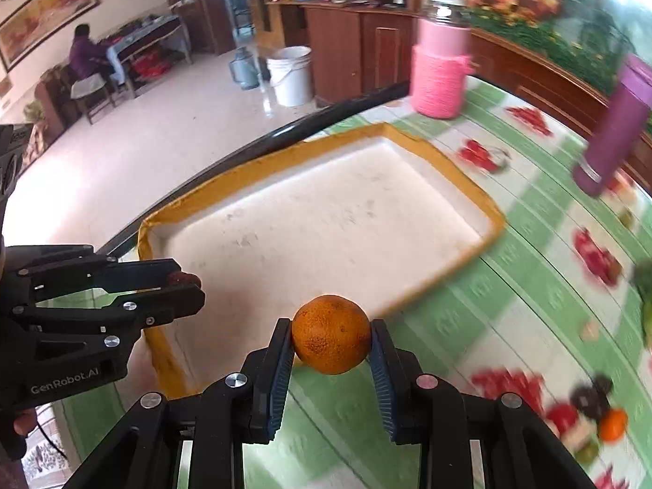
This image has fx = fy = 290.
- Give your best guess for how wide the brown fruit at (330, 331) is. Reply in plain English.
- The real width of the brown fruit at (330, 331) is roughly 3.0 centimeters.
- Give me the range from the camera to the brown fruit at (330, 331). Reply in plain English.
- Relative to the camera, the brown fruit at (330, 331) sits at a depth of 9.9 centimeters.
